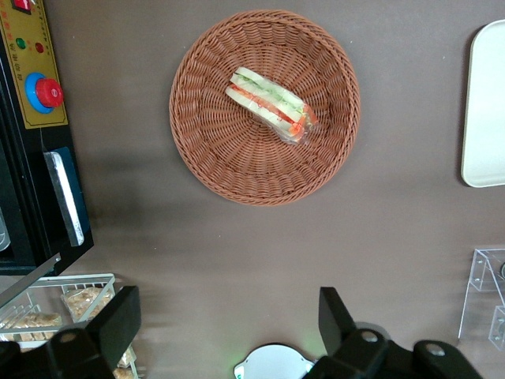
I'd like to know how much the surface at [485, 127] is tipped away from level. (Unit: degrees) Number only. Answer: 1
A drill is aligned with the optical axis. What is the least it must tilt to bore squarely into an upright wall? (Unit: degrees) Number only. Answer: 71
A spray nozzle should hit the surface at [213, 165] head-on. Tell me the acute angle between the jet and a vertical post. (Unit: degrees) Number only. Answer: 54
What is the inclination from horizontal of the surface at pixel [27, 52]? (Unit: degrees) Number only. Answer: 89
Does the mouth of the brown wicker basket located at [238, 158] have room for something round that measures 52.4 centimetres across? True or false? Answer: false
